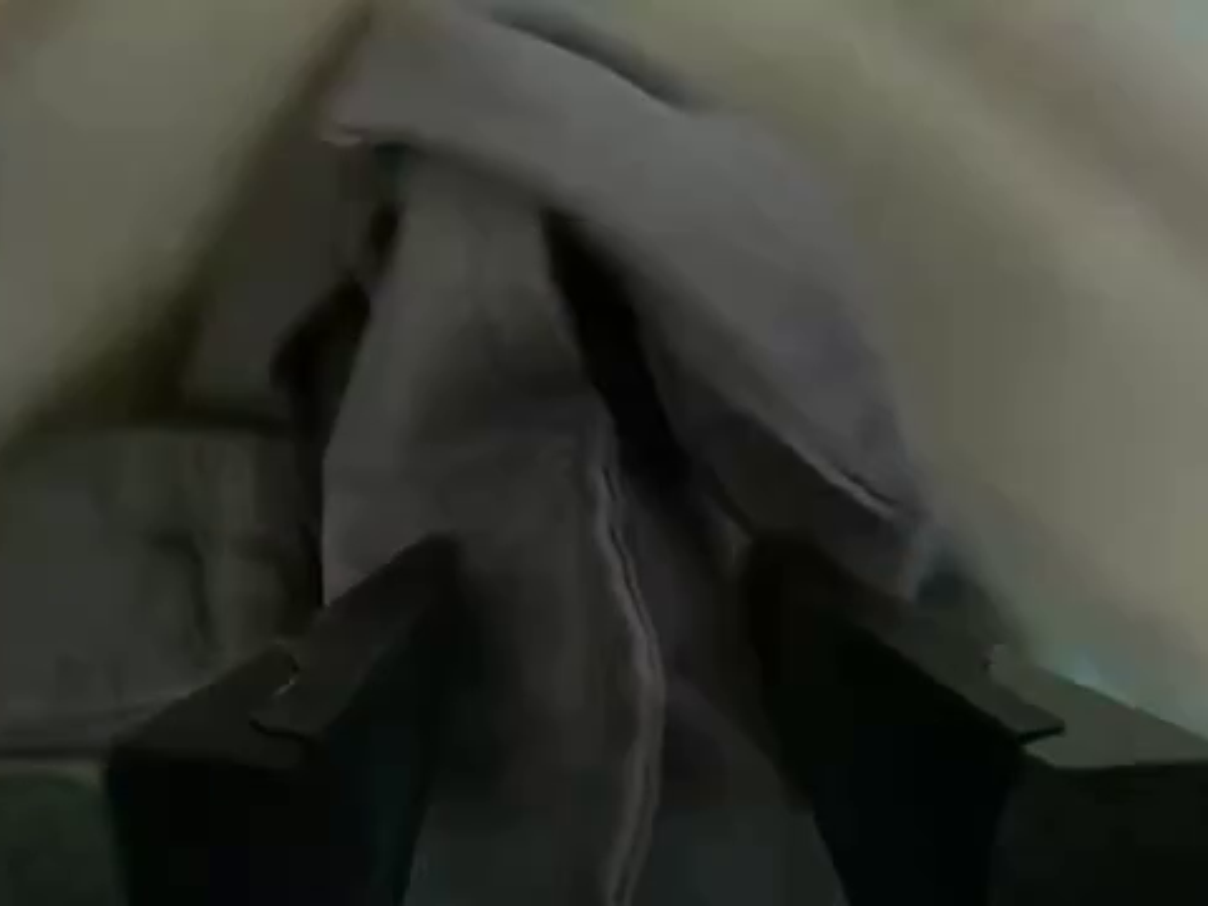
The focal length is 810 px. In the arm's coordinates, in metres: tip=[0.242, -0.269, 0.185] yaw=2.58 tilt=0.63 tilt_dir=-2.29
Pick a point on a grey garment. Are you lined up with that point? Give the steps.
Grey garment: pixel (582, 431)
Where the gripper would land if it went straight down: (610, 587)
Gap right in the picture ≈ -0.005 m
Gap up in the picture ≈ 0.019 m
Picture right, in the arm's axes = (cos(yaw), sin(yaw)) = (cos(2.58), sin(2.58)) = (-0.846, 0.533)
Picture up, in the arm's axes = (-sin(yaw), cos(yaw)) = (-0.533, -0.846)
Move = gap right · picture right + gap up · picture up = -0.005 · (-0.846, 0.533) + 0.019 · (-0.533, -0.846) = (-0.006, -0.019) m
Goal = tip + move = (0.242, -0.269) + (-0.006, -0.019) = (0.236, -0.288) m
Distance to move = √((-0.006)² + (-0.019)²) = 0.01992 m
Lined up (within 0.02 m)? 0.01992 < 0.02, so yes
